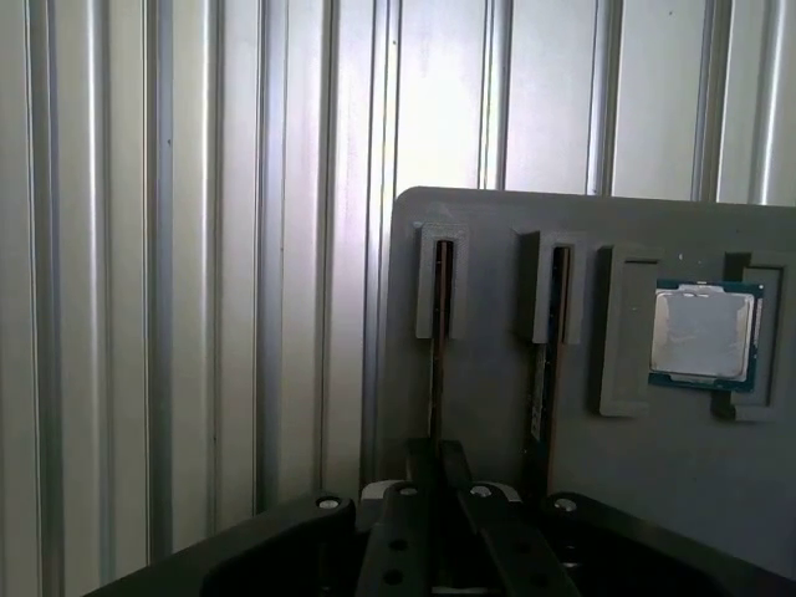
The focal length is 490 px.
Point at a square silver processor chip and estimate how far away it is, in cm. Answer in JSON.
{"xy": [703, 336], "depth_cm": 16.4}
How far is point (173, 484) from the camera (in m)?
0.180
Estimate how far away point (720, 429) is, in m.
0.176
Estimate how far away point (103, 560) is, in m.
0.182
